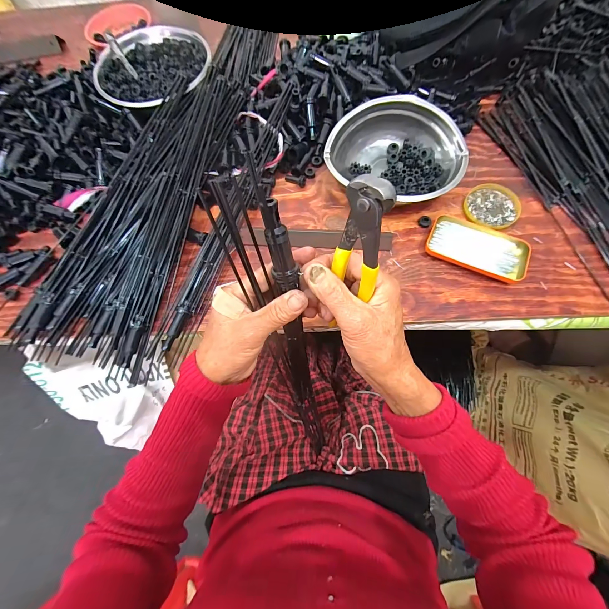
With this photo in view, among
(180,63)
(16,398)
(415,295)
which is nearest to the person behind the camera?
(415,295)

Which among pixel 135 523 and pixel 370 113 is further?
pixel 370 113

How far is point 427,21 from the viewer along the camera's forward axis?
1.732 feet

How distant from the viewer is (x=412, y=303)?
0.429m

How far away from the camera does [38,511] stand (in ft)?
3.782

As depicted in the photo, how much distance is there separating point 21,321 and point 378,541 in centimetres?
59.3

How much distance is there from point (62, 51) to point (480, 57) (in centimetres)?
98.4

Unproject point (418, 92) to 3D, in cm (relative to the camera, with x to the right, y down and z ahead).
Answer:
(21.7, -40.4, 53.6)

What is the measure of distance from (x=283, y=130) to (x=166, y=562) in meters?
0.629

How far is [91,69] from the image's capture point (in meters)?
0.574

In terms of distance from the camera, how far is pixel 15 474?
3.799 feet

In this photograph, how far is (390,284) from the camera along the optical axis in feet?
0.779

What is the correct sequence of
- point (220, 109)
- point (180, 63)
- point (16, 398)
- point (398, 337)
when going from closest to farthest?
point (398, 337) → point (220, 109) → point (180, 63) → point (16, 398)

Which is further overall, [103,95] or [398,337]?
[103,95]

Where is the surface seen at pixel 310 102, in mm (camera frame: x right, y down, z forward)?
(11, -367, 510)

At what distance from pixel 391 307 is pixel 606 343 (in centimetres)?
104.0

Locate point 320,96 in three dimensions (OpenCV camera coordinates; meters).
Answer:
(0.029, -0.377, 0.510)

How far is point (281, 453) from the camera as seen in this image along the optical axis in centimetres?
48.6

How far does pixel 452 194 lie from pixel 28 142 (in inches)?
30.86

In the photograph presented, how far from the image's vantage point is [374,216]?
17.9 centimetres

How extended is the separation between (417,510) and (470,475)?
25.1cm

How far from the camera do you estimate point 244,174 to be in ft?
1.573

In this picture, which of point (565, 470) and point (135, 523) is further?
point (565, 470)
